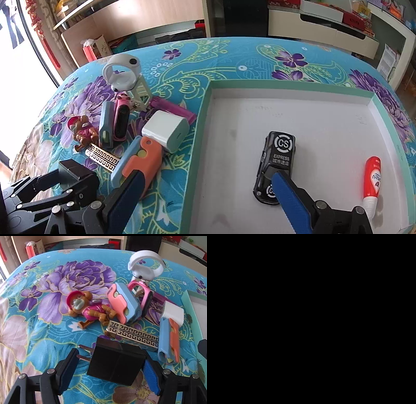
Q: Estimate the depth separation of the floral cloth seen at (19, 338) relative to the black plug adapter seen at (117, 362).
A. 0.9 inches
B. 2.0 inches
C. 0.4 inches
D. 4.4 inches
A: B
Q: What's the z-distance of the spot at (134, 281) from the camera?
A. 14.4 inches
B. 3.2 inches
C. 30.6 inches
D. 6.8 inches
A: D
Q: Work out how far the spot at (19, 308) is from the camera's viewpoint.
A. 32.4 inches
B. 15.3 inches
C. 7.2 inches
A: C
